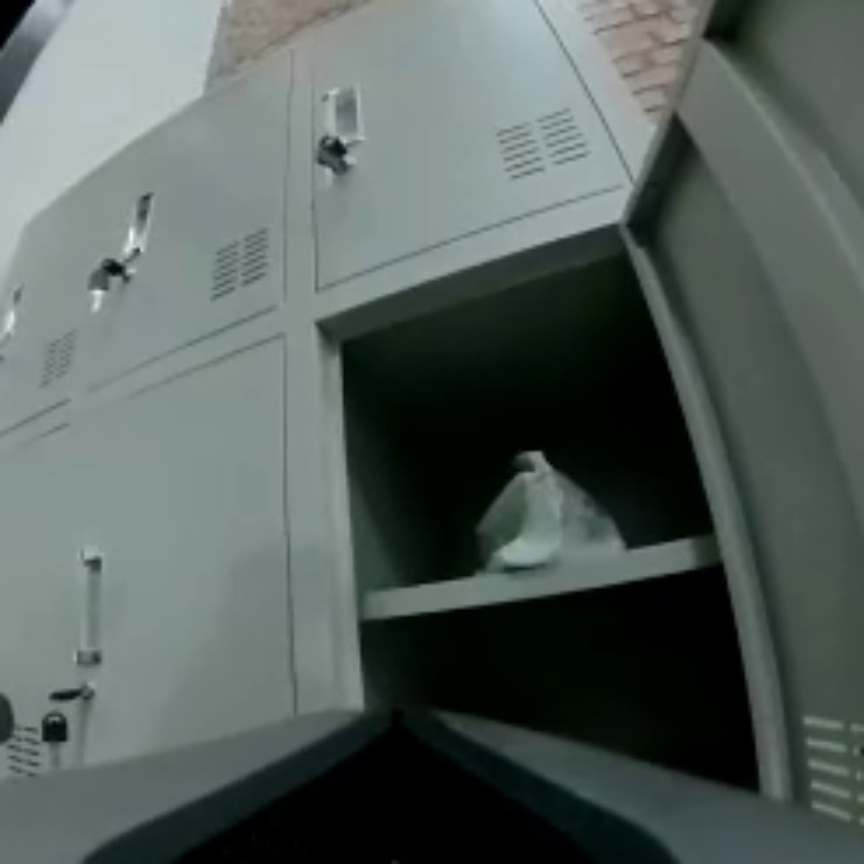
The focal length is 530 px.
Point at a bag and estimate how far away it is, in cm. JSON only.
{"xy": [543, 508], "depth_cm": 34.5}
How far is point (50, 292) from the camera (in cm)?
64.3
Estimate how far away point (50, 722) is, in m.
0.372
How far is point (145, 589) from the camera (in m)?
0.407
